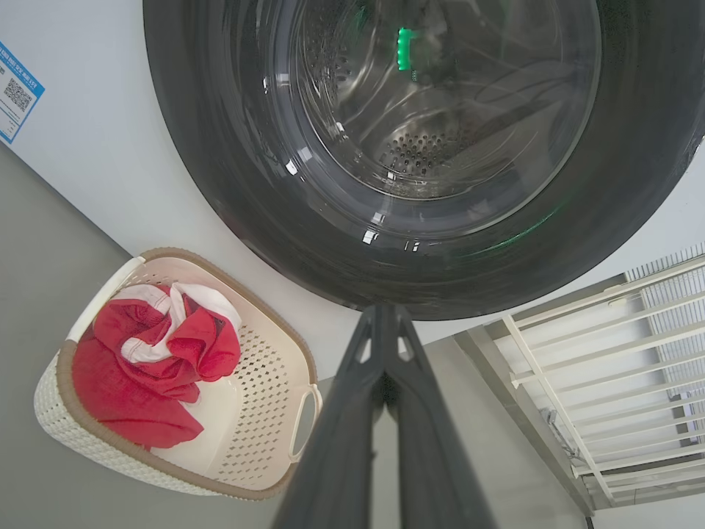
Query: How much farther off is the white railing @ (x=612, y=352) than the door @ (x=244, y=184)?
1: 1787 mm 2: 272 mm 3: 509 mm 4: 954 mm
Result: 4
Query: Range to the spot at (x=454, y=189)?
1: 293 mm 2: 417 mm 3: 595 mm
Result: 2
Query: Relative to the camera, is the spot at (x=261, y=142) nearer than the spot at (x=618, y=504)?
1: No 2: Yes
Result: 2
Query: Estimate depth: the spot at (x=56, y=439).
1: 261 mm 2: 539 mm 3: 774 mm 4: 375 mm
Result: 4
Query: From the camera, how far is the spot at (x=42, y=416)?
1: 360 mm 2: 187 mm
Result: 1
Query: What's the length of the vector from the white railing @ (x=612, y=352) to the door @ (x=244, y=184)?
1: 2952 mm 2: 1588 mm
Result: 2
